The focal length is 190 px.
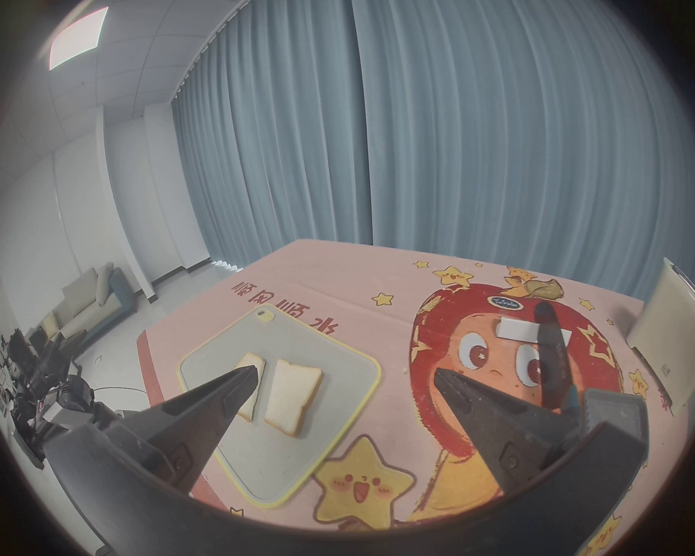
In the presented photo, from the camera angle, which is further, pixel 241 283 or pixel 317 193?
pixel 317 193

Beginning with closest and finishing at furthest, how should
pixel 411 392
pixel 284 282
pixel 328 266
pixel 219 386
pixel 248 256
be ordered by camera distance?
pixel 219 386
pixel 411 392
pixel 284 282
pixel 328 266
pixel 248 256

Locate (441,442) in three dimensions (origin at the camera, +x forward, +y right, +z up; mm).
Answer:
(126, 86, -149)

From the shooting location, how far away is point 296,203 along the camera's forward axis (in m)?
1.304

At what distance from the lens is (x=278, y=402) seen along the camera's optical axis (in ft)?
0.561

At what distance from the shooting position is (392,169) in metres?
0.849

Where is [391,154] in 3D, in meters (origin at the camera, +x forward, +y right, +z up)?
(0.811, 0.220, 0.612)

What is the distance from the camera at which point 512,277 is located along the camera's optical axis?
330mm

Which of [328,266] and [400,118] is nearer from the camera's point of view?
[328,266]

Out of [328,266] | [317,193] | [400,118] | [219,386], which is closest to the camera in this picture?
[219,386]

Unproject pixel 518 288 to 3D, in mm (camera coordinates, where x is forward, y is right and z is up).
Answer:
(295, 341, -19)

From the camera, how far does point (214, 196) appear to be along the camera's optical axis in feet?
6.115

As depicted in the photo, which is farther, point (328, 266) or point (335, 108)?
point (335, 108)

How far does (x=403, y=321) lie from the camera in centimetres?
27.2

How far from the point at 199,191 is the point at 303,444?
9.919 ft

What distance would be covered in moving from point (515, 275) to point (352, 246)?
0.436 meters

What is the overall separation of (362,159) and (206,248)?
313.7cm

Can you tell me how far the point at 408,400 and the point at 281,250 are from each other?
1.857ft

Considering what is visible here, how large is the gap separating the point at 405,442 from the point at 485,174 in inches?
37.51

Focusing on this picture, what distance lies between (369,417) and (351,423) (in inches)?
0.73

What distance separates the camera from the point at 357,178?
933mm

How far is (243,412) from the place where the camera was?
6.21 inches

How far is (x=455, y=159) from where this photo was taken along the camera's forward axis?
0.669 metres
